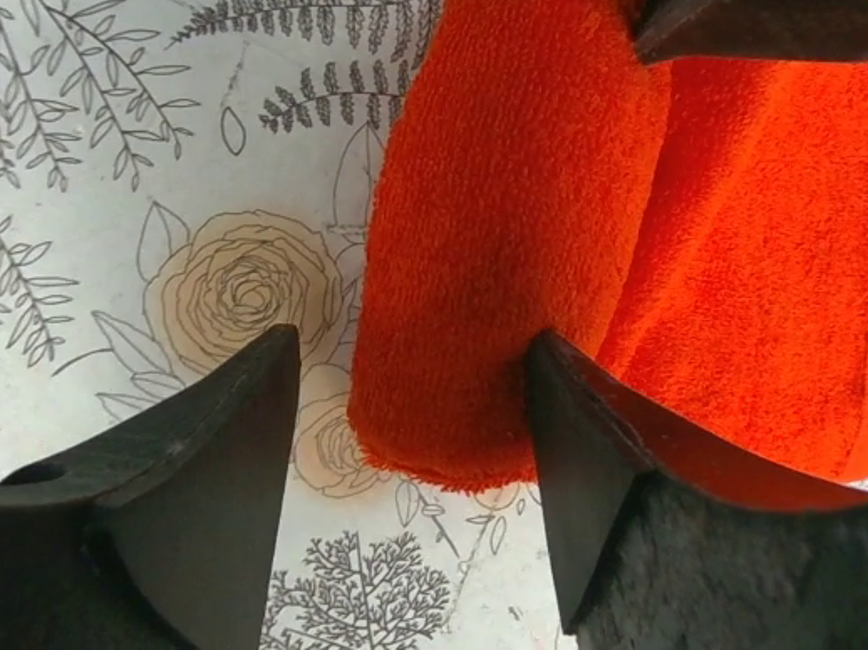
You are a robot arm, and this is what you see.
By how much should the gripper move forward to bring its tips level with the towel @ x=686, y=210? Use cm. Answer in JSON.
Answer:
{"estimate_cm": 2.9}
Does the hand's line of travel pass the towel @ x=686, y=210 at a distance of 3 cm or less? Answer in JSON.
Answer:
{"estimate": false}
